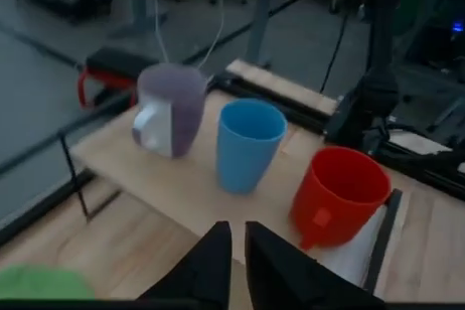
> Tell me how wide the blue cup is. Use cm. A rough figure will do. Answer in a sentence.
The real width of the blue cup is roughly 7 cm.
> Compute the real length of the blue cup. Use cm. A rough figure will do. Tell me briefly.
The estimated length of the blue cup is 12 cm.
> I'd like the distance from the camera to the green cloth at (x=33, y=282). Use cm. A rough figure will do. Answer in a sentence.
The green cloth at (x=33, y=282) is at a depth of 45 cm.
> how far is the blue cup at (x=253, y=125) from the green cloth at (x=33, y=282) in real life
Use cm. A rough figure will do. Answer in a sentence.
A straight line from the green cloth at (x=33, y=282) to the blue cup at (x=253, y=125) would be 37 cm long.
